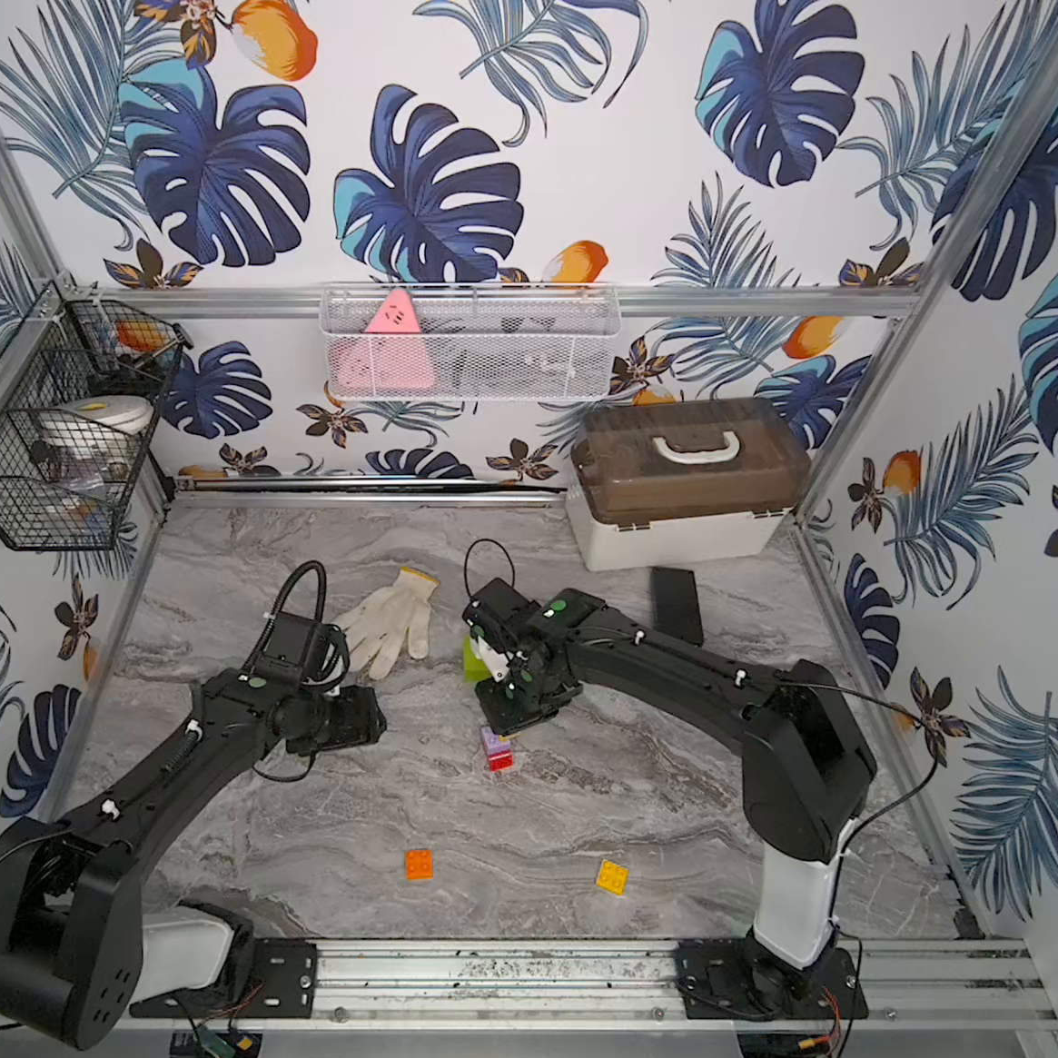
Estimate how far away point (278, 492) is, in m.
1.30
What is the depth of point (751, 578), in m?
1.13
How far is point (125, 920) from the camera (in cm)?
43.4
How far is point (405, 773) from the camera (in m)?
0.92
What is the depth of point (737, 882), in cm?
83.4
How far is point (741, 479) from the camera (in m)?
1.00
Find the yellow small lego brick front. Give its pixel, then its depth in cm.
(612, 876), 82.9 cm
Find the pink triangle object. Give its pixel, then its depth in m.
(391, 357), 0.885 m
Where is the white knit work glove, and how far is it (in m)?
(373, 632), 1.053 m
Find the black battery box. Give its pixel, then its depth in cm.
(677, 623), 105.1 cm
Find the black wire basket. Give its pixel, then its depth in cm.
(54, 442), 82.5 cm
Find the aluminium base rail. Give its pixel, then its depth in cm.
(254, 986), 75.1 cm
